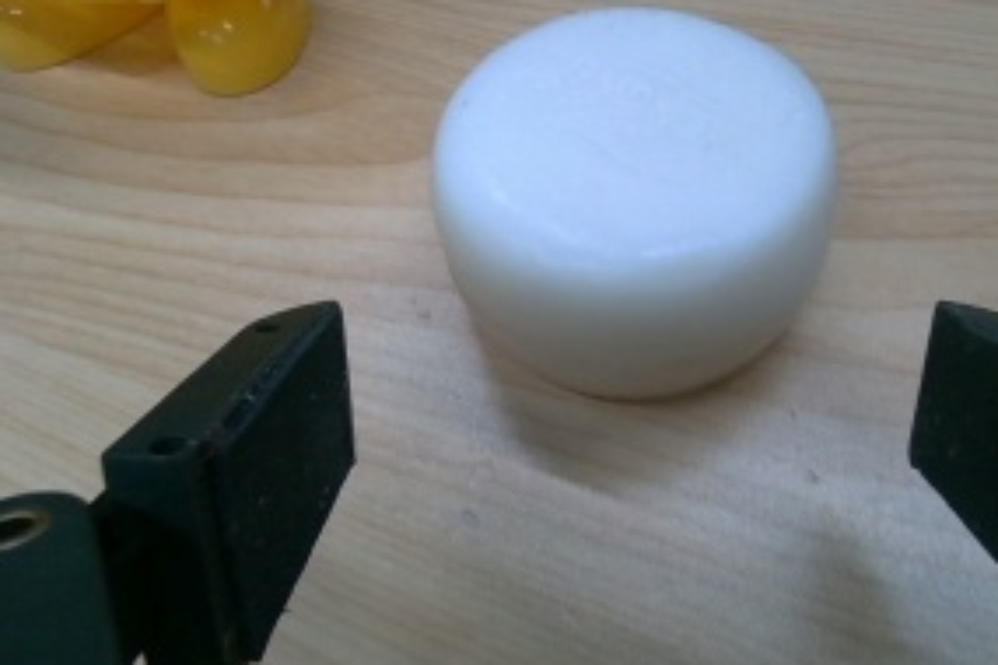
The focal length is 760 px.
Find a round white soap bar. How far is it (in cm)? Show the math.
Position in the image: (635, 134)
Opposite edges: (435, 204), (831, 204)
Apparent size = 831 - 435 = 396 px
Real size ~ 5.9 cm
Depth = focal length * real size / apparent size = 760 * 5.9 / 396 = 11.3 cm
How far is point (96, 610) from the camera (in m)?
0.051
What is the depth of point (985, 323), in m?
0.086
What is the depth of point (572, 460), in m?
0.127
